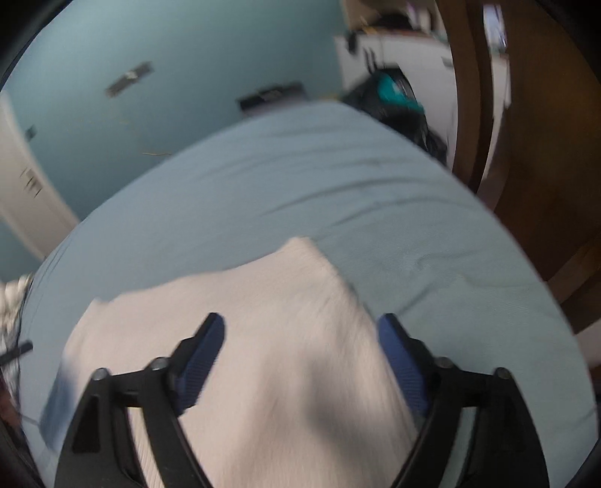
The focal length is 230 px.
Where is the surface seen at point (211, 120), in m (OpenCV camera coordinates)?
(-0.610, -0.897, 1.216)

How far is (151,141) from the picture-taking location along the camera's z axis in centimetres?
115.1

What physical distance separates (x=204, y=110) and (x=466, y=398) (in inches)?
64.43

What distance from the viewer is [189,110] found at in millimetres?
1107

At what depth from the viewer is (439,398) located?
2.18 inches

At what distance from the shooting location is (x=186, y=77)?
0.931m

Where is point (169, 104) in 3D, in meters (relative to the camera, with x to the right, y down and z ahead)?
(-0.853, -0.971, 1.018)

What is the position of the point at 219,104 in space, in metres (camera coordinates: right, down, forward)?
(-0.545, -0.979, 1.149)

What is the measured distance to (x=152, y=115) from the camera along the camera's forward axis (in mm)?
1019

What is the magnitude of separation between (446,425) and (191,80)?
1.631m

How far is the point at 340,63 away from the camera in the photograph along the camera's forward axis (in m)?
1.099

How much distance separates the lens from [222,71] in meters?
0.987

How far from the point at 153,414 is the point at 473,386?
0.363 feet

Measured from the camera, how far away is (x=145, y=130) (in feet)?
3.527

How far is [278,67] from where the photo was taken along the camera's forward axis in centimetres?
105.6
